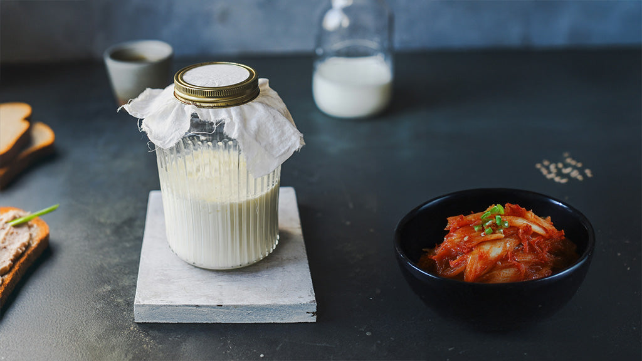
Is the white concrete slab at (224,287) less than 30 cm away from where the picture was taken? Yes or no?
No.
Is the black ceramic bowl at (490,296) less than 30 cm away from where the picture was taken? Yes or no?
No.
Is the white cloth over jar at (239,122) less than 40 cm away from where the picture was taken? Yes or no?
No.
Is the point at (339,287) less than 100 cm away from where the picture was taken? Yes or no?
Yes.
